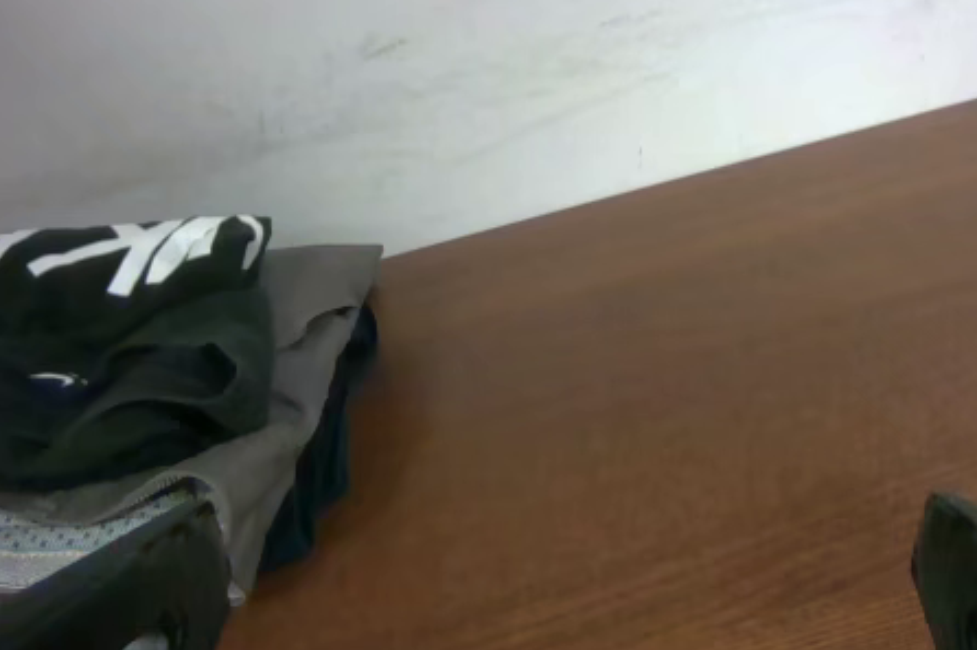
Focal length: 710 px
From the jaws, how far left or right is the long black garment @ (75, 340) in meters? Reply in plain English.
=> For the long black garment @ (75, 340): 0.254 m to the left.
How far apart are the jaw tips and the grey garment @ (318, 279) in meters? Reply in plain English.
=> About 0.367 m straight-line.
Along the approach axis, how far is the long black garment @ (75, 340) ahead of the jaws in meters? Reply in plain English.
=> It's 0.237 m.
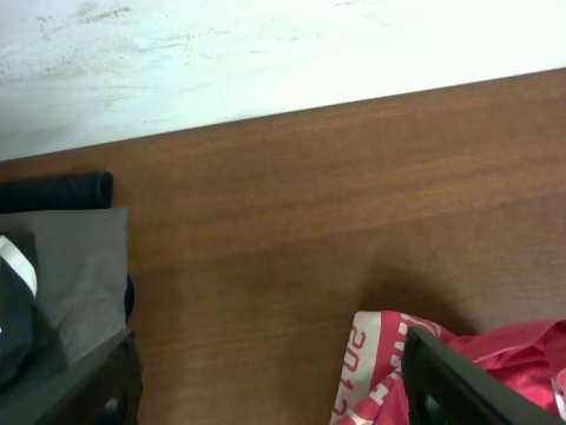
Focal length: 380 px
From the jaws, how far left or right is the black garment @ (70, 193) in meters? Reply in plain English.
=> For the black garment @ (70, 193): 0.211 m to the left.
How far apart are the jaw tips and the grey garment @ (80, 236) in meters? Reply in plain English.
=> About 0.281 m straight-line.
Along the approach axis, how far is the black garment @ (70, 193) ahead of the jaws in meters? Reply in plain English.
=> It's 0.291 m.
